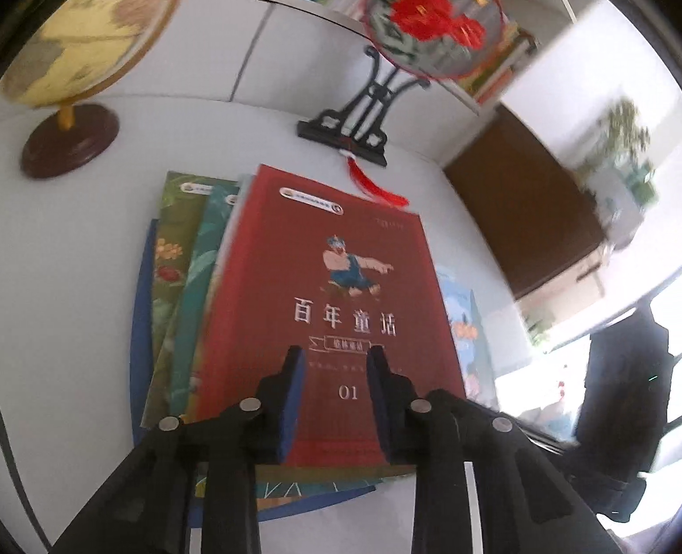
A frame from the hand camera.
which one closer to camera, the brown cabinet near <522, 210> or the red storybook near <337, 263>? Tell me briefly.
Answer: Pretty sure it's the red storybook.
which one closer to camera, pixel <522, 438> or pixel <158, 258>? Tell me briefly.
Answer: Pretty sure it's pixel <522, 438>.
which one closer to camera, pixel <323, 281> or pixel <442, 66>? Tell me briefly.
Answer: Pretty sure it's pixel <323, 281>.
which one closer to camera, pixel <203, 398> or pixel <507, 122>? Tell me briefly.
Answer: Pretty sure it's pixel <203, 398>.
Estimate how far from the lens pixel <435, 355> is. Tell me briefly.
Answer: The camera is 0.187 m from pixel <435, 355>.
